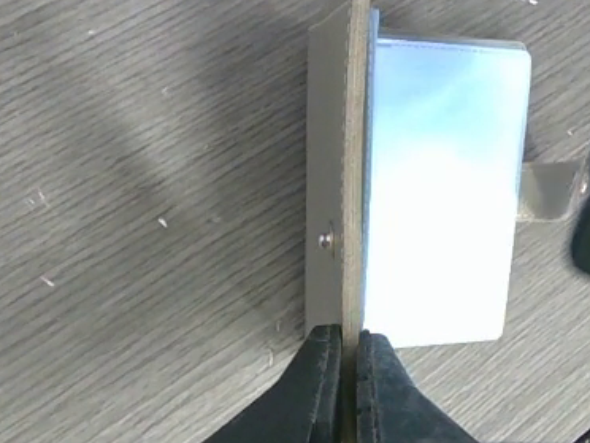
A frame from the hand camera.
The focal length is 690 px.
Operator: Along the viewing direction, how far away is point (59, 205)? (in inches)
Robot: approx. 7.5 inches
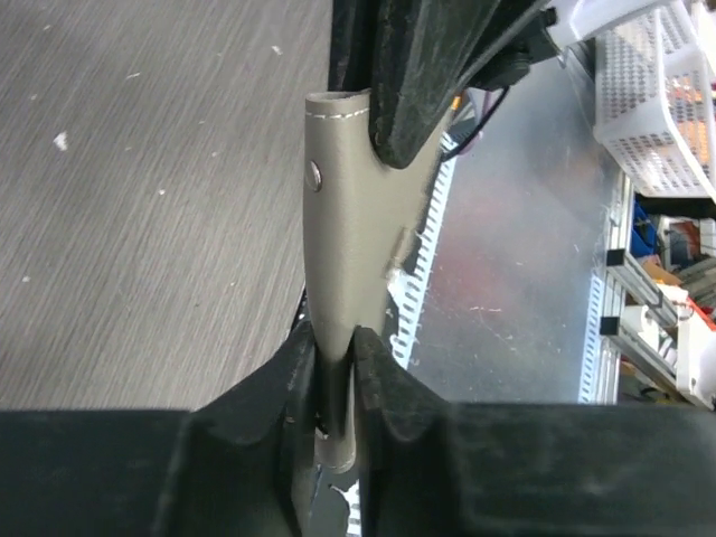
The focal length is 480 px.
Operator: Along the viewing direction, how far away is point (674, 66)? (in inches)
Robot: approx. 37.7 inches
